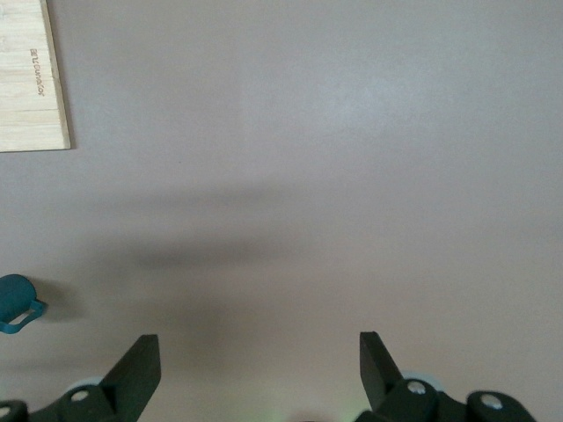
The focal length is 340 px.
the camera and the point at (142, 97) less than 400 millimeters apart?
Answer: nope
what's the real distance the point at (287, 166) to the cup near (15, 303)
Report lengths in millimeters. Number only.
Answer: 525
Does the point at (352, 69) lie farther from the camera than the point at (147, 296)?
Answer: nope
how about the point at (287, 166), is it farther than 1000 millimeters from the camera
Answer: nope
